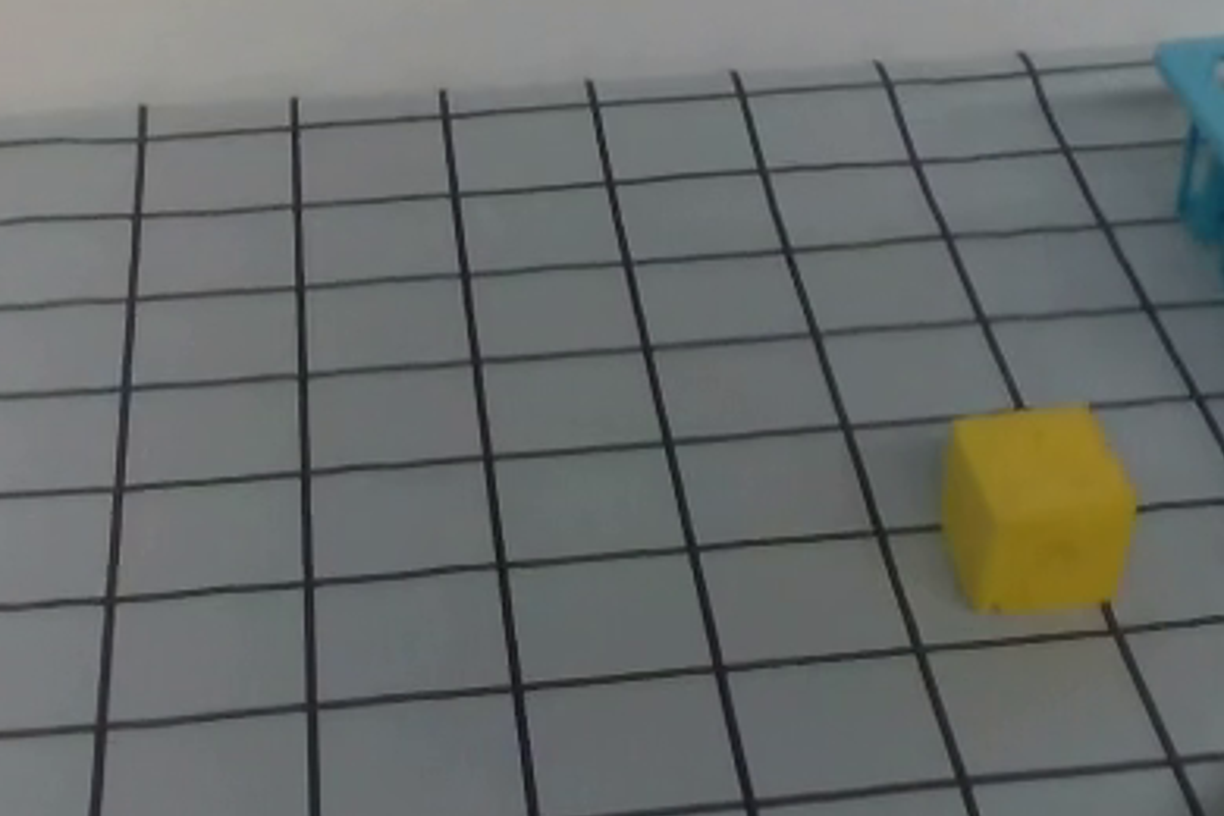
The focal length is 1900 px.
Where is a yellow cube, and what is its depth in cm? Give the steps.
Position in the image: (1040, 497)
Edge pixels: (1030, 413), (1047, 607)
Apparent span = √((1047 - 1030)² + (607 - 413)²) = 195 px
Real span ≈ 5.1 cm
Depth = focal length × real span / apparent span = 1900 × 5.1 / 195 = 49.7 cm
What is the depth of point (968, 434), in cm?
49.4
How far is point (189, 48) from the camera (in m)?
0.667
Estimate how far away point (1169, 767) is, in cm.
46.2
